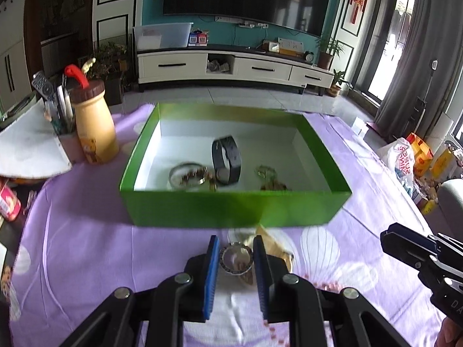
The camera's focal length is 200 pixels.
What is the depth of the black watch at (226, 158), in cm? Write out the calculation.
True span ≈ 6.9 cm
Edges: (222, 137), (231, 183)
Span in pixels = sqrt((231 - 222)^2 + (183 - 137)^2) = 47 px
Distance = focal length * true span / span in pixels = 200 * 6.9 / 47 = 29.4 cm
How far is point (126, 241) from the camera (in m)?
0.218
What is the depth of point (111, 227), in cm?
22.5
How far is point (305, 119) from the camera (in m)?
0.342
